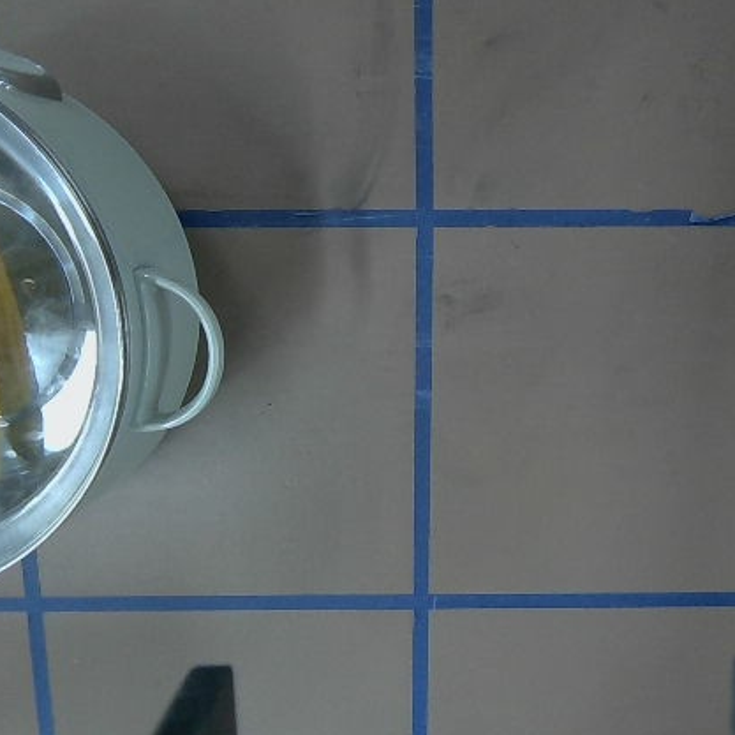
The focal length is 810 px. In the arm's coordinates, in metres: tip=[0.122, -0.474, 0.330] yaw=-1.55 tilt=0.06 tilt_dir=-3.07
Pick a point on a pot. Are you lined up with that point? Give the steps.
Pot: at (148, 252)
Spot straight below the gripper: (436, 388)
Offset right in the picture ≈ -0.134 m
Offset up in the picture ≈ 0.084 m
Picture right, in the arm's axes = (cos(yaw), sin(yaw)) = (cos(-1.55), sin(-1.55)) = (0.021, -1.000)
Picture up, in the arm's axes = (-sin(yaw), cos(yaw)) = (1.000, 0.021)
Move = offset right · picture right + offset up · picture up = -0.134 · (0.021, -1.000) + 0.084 · (1.000, 0.021) = (0.081, 0.136) m
Target = tip + move = (0.122, -0.474) + (0.081, 0.136) = (0.203, -0.338) m
Length of the move = √(0.081² + 0.136²) = 0.158 m
Lined up (within 0.02 m)? 0.158 ≥ 0.02, so no
